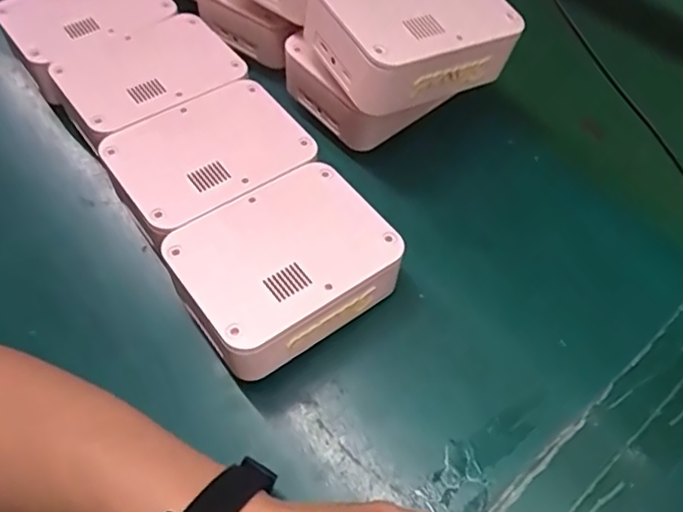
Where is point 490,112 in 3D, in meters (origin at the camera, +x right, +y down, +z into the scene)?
(0.114, -0.110, 0.452)

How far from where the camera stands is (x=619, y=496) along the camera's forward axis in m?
0.33

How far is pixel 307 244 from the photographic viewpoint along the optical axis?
0.37 m

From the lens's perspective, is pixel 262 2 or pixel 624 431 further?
pixel 262 2

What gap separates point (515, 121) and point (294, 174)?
0.18 meters

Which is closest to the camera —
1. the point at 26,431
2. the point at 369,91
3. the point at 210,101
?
the point at 26,431

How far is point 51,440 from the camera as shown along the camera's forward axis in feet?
0.99

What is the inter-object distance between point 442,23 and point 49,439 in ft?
1.11

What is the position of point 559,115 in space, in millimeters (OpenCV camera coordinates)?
(164, -106, 446)

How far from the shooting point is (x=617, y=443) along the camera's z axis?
345 millimetres

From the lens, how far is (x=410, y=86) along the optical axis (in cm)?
38.2

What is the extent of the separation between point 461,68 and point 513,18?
0.06 metres

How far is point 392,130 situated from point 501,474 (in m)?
0.25

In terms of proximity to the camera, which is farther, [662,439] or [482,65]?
[482,65]

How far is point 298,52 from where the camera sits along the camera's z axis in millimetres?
450

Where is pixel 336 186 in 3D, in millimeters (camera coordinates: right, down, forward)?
(-3, -47, 397)

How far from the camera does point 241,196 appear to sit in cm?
38.6

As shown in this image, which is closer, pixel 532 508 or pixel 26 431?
pixel 26 431

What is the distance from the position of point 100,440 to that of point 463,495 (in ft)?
0.65

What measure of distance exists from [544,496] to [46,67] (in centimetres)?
44.7

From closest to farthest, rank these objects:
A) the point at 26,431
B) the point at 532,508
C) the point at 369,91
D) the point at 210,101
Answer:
the point at 26,431 < the point at 532,508 < the point at 369,91 < the point at 210,101

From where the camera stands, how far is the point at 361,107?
38.9 cm

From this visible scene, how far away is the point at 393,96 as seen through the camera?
38.5 cm
